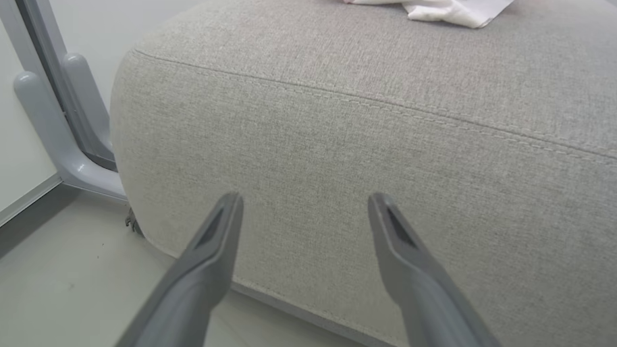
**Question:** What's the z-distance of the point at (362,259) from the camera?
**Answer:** 24.9 cm

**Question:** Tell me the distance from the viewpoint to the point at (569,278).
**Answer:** 19.1 cm

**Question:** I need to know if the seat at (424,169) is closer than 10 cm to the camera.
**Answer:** no

